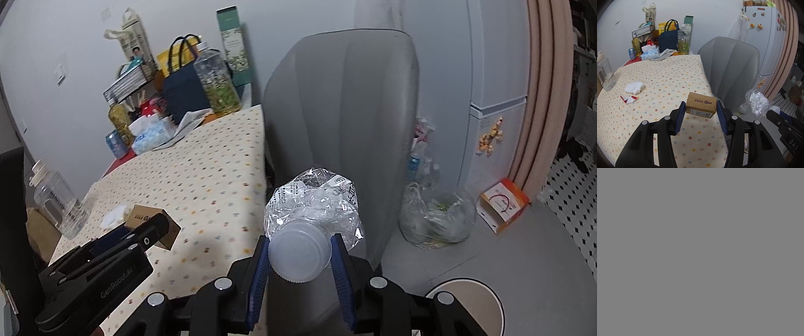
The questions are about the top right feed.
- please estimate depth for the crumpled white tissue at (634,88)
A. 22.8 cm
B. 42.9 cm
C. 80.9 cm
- A. 22.8 cm
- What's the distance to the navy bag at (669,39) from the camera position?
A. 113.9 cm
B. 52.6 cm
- B. 52.6 cm
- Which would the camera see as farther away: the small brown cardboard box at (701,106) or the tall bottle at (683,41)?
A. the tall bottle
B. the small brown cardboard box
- A. the tall bottle
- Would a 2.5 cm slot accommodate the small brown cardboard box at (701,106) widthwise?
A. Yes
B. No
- B. No
